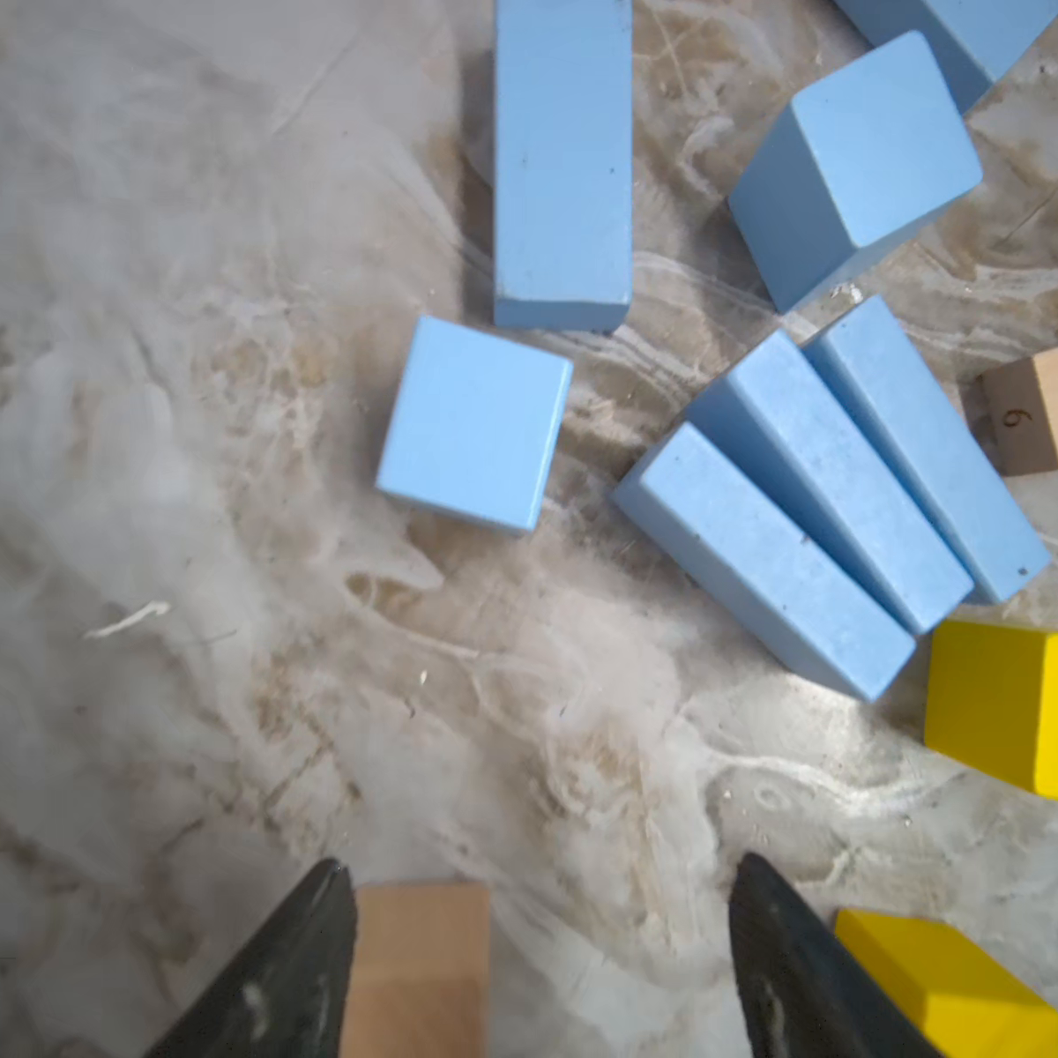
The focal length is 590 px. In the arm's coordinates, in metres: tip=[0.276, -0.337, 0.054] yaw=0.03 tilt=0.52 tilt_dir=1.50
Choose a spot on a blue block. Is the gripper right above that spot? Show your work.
Blue block: pixel (867, 160)
Spot straight below the gripper: (535, 791)
Gap right in the picture ≈ 0.062 m
Gap up in the picture ≈ 0.118 m
Picture right, in the arm's axes = (cos(yaw), sin(yaw)) = (cos(0.03), sin(0.03)) = (1.000, 0.030)
Picture up, in the arm's axes = (-sin(yaw), cos(yaw)) = (-0.030, 1.000)
Move = gap right × picture right + gap up × picture up = 0.062 × (1.000, 0.030) + 0.118 × (-0.030, 1.000) = (0.058, 0.120) m
Target = tip + move = (0.276, -0.337) + (0.058, 0.120) = (0.334, -0.217) m
Length of the move = √(0.058² + 0.120²) = 0.133 m
Lined up (within 0.02 m)? 0.133 ≥ 0.02, so no
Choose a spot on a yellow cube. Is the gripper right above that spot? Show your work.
Yellow cube: pixel (1055, 711)
Spot straight below the gripper: (535, 791)
Gap right in the picture ≈ 0.099 m
Gap up in the picture ≈ 0.021 m
Picture right, in the arm's axes = (cos(yaw), sin(yaw)) = (cos(0.03), sin(0.03)) = (1.000, 0.030)
Picture up, in the arm's axes = (-sin(yaw), cos(yaw)) = (-0.030, 1.000)
Move = gap right × picture right + gap up × picture up = 0.099 × (1.000, 0.030) + 0.021 × (-0.030, 1.000) = (0.098, 0.024) m
Target = tip + move = (0.276, -0.337) + (0.098, 0.024) = (0.374, -0.313) m
Length of the move = √(0.098² + 0.024²) = 0.101 m
Lined up (within 0.02 m)? 0.101 ≥ 0.02, so no
